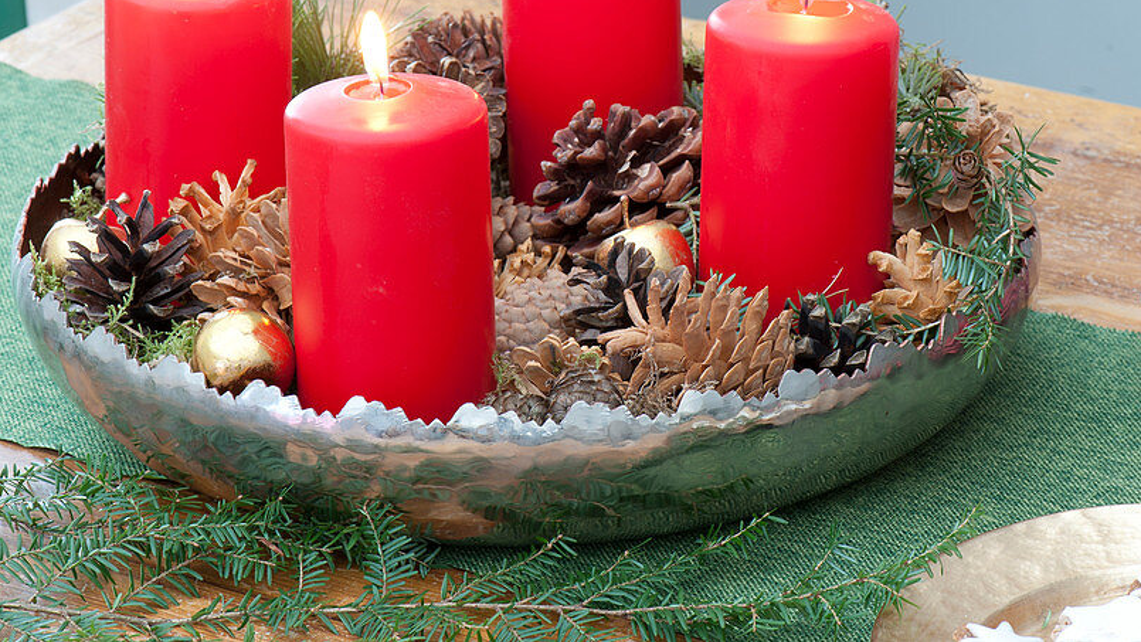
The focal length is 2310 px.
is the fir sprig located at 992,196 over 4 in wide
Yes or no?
no
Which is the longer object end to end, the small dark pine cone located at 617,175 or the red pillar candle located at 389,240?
the red pillar candle
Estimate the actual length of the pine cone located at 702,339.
2.5 in
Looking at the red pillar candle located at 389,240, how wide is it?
2.6 in
